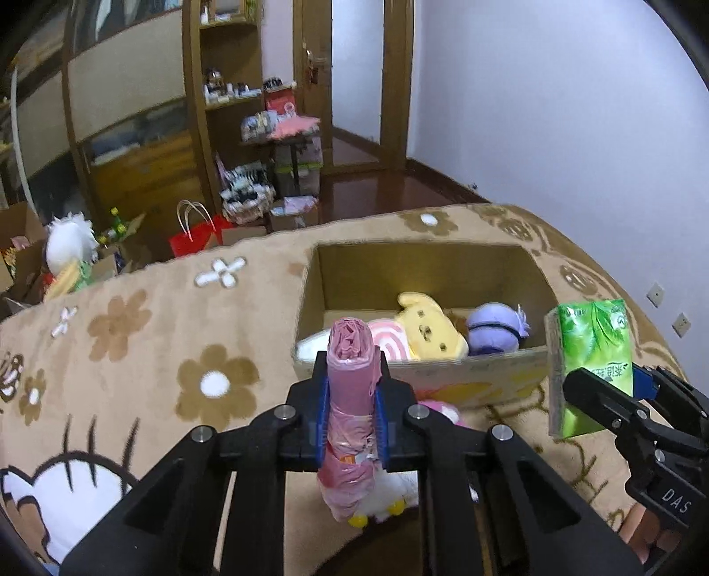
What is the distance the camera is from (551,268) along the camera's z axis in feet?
1.362

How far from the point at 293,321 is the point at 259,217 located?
3.403 feet

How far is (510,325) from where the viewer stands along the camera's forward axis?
26.1 cm

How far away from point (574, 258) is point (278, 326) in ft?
2.051

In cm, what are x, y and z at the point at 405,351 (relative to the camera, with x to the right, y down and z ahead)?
(5.0, 5.7, 24.6)

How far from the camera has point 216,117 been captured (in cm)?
109.5

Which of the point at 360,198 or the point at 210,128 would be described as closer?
the point at 210,128

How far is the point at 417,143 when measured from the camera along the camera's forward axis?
6.600 ft

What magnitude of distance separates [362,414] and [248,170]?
147.4 centimetres

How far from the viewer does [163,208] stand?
1163 mm

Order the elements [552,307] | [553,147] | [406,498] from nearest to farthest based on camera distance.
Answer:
[406,498] < [552,307] < [553,147]

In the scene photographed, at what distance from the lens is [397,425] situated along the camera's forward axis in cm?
7.7

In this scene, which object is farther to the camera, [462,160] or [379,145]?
[379,145]

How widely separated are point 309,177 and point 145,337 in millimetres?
1427

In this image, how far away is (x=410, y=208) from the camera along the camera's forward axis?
5.438ft

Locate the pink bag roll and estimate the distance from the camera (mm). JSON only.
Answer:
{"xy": [352, 412], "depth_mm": 100}

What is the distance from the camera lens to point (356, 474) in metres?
0.107

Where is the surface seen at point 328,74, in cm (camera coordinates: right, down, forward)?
(-15.4, -148.9, 145.6)

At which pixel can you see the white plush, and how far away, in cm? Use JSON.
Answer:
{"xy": [390, 496], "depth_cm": 18.0}
